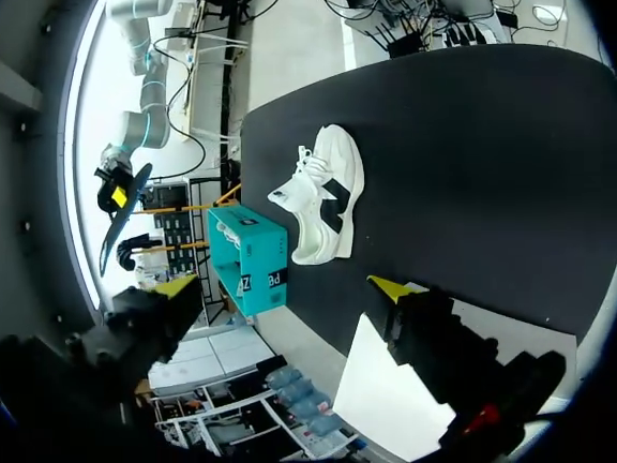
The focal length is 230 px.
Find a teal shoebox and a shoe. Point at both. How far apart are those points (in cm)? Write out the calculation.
Teal shoebox: pixel (250, 269), depth ≈ 63.4 cm
Shoe: pixel (321, 194), depth ≈ 41.4 cm
Gap in the image plane ≈ 26.9 cm
Depth gap = 63.4 - 41.4 = 22.0 cm
Total distance = sqrt(gap in the image plane^2 + depth gap^2) = sqrt(26.9^2 + 22.0^2) = 34.8 cm
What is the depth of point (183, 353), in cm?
254.1
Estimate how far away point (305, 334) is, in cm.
201.6
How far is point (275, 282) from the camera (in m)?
0.690
